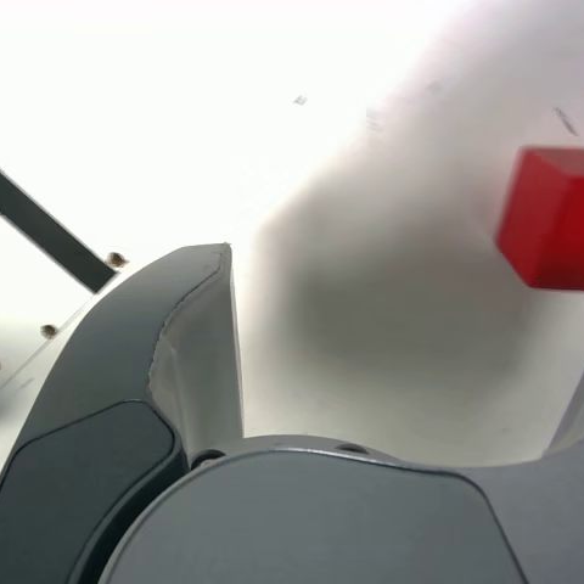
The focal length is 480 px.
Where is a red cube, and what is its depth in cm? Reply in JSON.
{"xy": [566, 219], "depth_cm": 14.8}
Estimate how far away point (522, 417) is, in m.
0.235
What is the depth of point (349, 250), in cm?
20.8
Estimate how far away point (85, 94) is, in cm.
19.4
